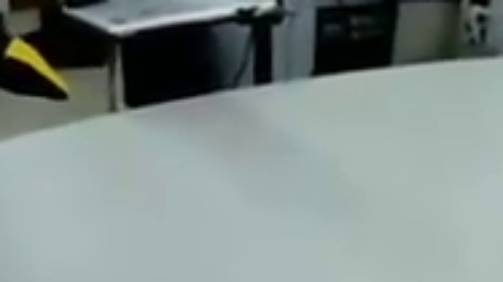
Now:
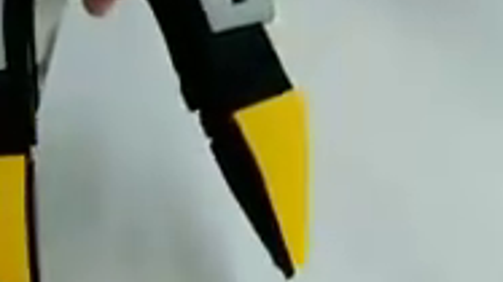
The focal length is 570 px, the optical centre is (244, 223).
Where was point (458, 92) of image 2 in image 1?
[278, 213]
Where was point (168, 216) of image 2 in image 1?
out of view
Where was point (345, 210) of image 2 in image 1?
out of view
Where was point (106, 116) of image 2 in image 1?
[38, 274]
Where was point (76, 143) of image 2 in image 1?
out of view
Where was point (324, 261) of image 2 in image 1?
out of view
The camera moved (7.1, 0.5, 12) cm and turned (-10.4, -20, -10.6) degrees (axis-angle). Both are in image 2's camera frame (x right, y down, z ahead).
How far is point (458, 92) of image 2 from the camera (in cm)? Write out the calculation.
Same point in image 1: (278, 213)
Lens distortion: too large to triangulate
Depth ~ 31.3 cm
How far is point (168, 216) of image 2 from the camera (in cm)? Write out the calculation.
Same point in image 1: out of view, so can't triangulate
Depth ~ 23.6 cm
